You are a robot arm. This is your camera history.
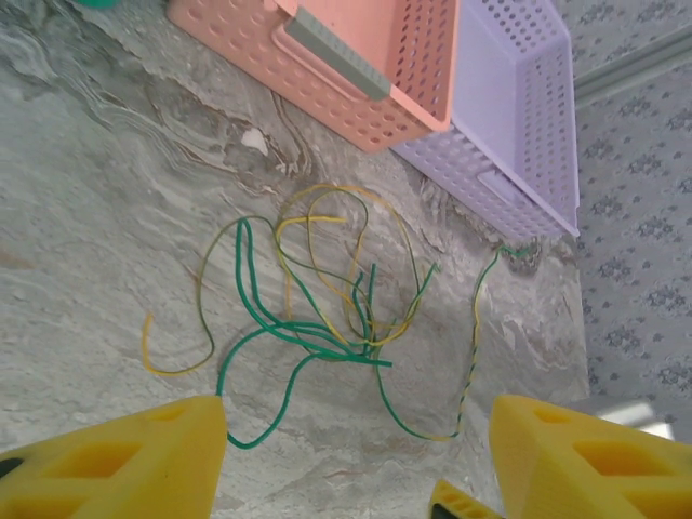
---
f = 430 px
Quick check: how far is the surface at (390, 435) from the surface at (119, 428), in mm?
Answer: around 302 mm
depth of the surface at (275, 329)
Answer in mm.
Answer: around 292 mm
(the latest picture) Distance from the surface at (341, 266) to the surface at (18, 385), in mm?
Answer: around 215 mm
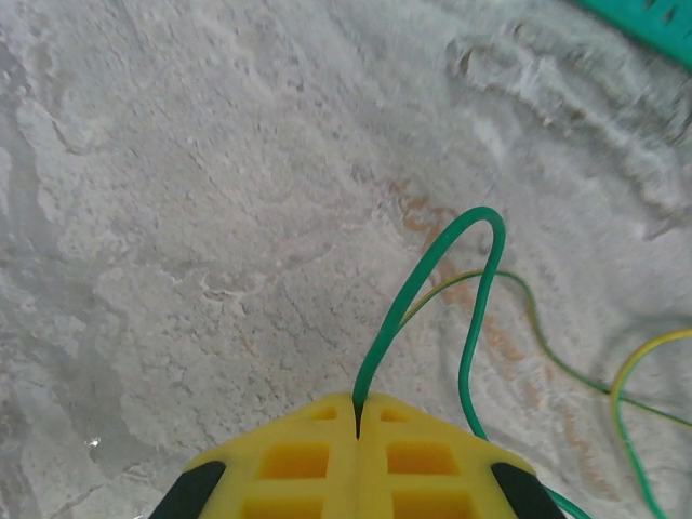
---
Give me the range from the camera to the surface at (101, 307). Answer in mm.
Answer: around 123 mm
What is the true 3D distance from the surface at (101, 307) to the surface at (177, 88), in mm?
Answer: around 72 mm
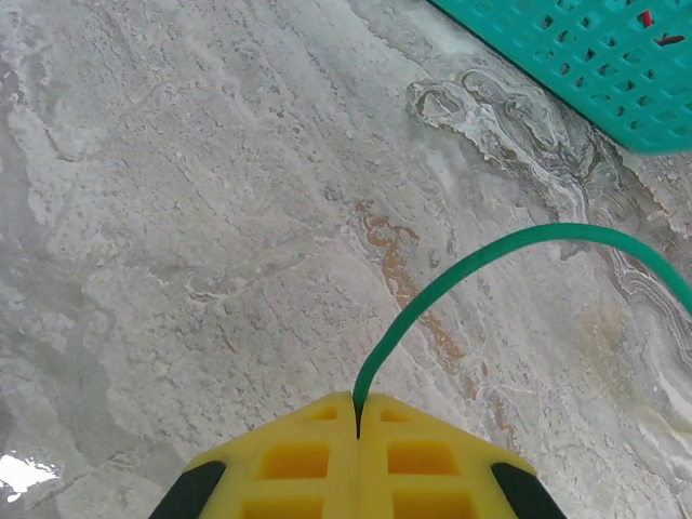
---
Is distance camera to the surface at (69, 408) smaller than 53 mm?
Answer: no
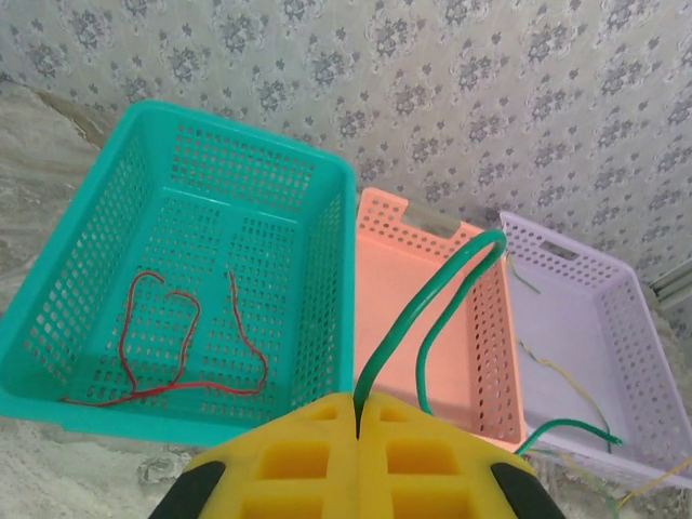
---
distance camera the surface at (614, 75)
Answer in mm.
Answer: around 531 mm
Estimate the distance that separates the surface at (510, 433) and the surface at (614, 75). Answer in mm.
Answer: around 456 mm
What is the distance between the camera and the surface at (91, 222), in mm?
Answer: around 378 mm
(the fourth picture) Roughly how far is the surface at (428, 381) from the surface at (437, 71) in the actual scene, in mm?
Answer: around 387 mm
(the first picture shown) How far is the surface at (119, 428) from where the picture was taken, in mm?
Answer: around 75 mm
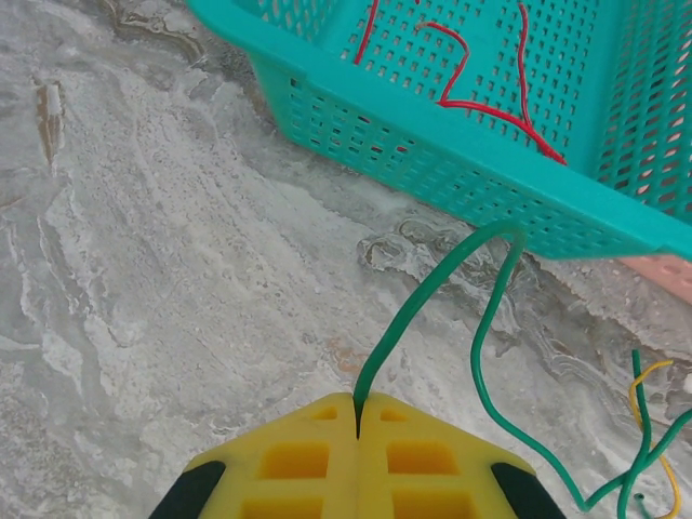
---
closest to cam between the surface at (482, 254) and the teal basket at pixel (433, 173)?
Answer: the teal basket at pixel (433, 173)
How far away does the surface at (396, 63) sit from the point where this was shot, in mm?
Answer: around 281 mm
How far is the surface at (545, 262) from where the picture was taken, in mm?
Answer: around 262 mm
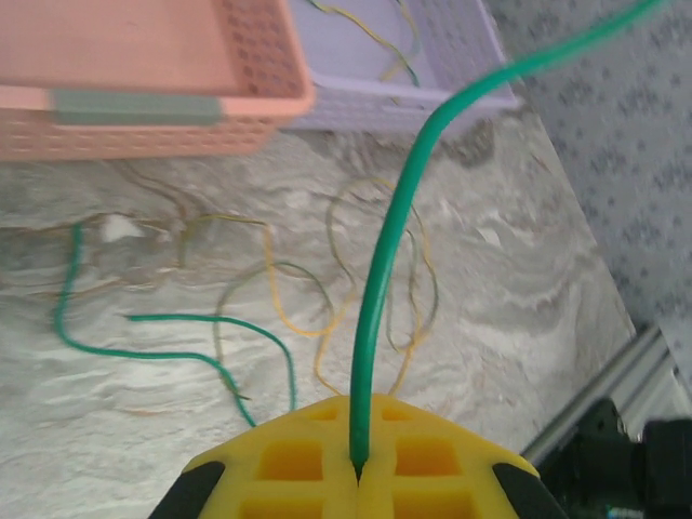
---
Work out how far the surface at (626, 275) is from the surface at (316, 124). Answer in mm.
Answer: around 553 mm
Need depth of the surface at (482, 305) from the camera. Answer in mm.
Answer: around 429 mm
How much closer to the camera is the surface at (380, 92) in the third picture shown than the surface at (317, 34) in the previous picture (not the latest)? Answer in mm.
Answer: 89 mm
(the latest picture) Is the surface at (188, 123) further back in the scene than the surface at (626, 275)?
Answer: no
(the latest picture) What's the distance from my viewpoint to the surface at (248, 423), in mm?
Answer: around 273 mm
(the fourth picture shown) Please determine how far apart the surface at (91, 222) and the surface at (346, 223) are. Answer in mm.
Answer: around 246 mm
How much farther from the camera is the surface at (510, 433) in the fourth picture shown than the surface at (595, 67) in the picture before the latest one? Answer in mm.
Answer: 112 mm
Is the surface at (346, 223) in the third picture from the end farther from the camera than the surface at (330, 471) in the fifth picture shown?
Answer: yes
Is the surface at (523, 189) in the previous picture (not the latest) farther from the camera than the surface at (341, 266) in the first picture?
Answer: no
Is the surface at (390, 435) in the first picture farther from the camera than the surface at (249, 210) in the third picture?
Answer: yes
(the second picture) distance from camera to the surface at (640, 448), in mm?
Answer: around 139 mm
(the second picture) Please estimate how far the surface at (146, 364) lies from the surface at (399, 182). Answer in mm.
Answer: around 96 mm
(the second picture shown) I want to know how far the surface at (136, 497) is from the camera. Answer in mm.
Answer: around 117 mm
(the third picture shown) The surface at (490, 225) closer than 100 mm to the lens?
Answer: no
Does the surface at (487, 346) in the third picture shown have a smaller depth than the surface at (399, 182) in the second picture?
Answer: no
